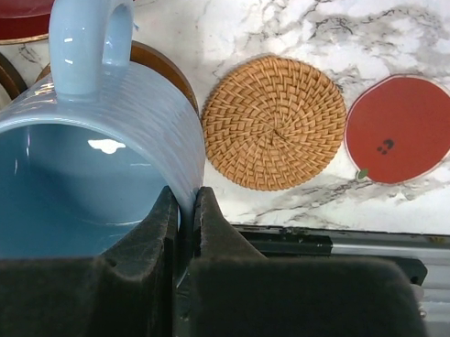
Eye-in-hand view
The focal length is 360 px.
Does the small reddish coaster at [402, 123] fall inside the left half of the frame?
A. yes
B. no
B. no
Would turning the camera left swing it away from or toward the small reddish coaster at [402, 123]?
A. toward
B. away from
B. away from
